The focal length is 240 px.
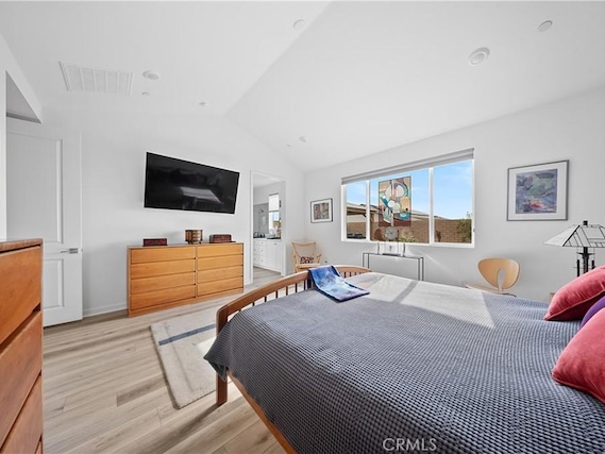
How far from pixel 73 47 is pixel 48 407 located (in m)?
2.73

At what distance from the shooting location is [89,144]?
3.07m

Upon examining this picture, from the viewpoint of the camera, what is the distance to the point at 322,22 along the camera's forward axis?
2257 mm

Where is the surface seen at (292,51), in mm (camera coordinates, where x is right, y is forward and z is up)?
(-104, 2609, 1932)

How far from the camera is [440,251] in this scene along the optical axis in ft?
11.3

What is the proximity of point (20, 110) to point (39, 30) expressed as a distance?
1.17 m

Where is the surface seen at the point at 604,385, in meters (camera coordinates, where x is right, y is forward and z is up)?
(0.80, 0.62, -0.42)

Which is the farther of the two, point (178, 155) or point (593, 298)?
point (178, 155)

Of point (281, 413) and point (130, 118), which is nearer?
point (281, 413)

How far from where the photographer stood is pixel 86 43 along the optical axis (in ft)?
6.54

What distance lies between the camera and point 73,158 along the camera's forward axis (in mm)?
2738

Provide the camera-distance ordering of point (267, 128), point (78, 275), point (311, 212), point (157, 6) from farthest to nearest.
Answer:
point (311, 212) → point (267, 128) → point (78, 275) → point (157, 6)

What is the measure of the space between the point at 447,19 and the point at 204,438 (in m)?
3.47

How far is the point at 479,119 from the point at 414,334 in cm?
312

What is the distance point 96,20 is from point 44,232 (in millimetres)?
2183

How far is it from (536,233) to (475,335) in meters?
2.39

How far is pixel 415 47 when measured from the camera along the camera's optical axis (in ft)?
7.47

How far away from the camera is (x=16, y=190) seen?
8.01 feet

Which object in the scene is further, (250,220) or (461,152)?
(250,220)

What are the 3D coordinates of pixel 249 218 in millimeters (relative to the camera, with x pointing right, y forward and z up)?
(-1014, 4531, 162)

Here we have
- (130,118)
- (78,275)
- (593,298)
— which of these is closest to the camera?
(593,298)

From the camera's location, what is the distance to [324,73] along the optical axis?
9.24ft

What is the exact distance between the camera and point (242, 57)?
8.30 ft
